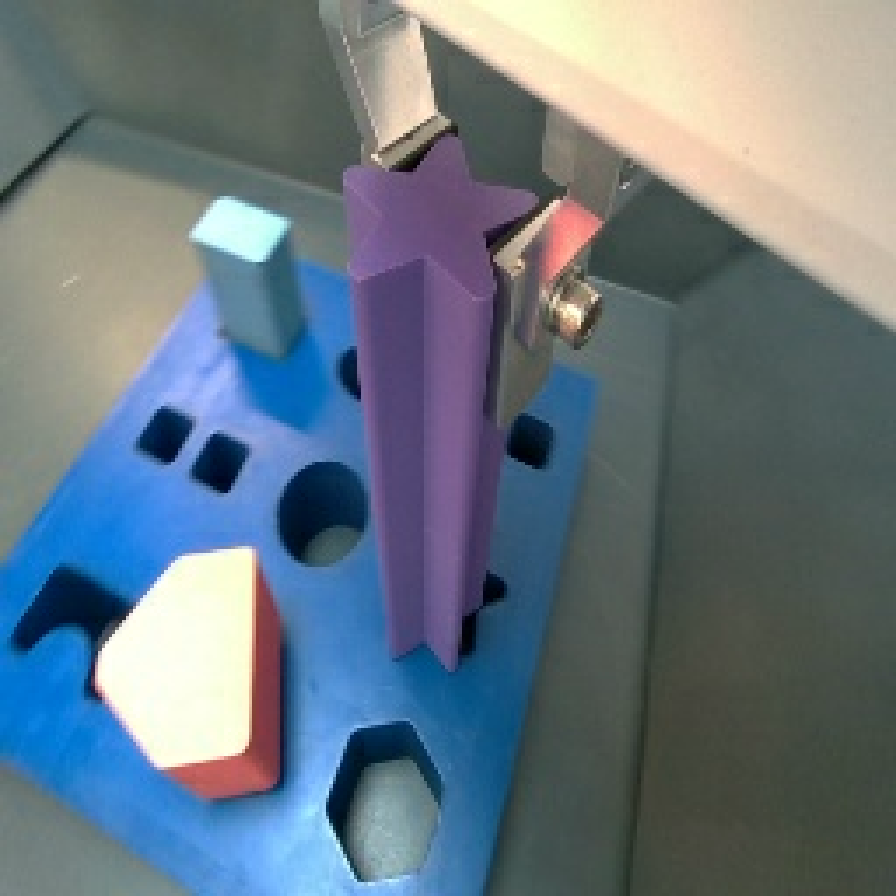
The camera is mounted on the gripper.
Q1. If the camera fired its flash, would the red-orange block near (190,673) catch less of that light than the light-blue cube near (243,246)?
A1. no

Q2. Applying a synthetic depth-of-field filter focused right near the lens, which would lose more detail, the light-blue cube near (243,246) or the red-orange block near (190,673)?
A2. the light-blue cube

